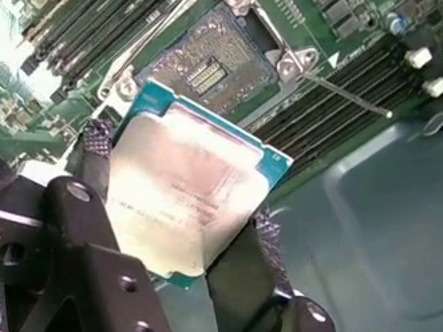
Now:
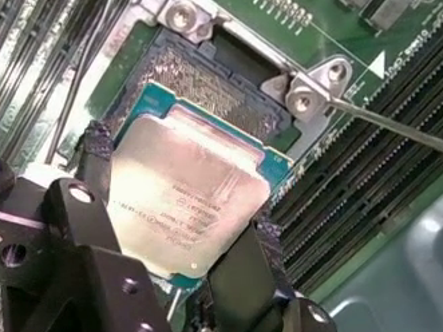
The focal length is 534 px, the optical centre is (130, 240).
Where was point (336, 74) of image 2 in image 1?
[309, 58]
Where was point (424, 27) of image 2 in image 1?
[363, 44]
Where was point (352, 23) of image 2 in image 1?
[325, 30]
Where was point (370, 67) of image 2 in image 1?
[328, 59]
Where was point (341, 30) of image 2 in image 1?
[319, 32]
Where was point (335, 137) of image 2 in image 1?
[299, 97]
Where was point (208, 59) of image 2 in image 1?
[240, 27]
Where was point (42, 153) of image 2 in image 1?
[120, 59]
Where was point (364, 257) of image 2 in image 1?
[296, 183]
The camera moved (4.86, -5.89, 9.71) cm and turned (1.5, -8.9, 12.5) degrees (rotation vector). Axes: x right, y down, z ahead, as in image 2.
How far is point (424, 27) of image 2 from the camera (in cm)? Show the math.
In image 1: (363, 44)
Lens distortion: too large to triangulate
Estimated depth ≈ 15.7 cm
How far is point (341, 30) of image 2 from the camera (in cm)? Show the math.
In image 1: (319, 32)
Lens distortion: small
Without the rotation = (319, 32) rotated by (-1.5, 8.9, -12.5) degrees = (363, -12)
Shift in y = -12 - 30 = -42 px
Pixels from centre = -12 - 240 = -252 px
Depth = (focal length * move down - pixels from centre * move ahead) / shift = (534 * (-5.89) - (-252) * 9.71) / (-42) = (-3145.26 - (-2446.92)) / (-42) = -698.34 / (-42) = 16.6 cm
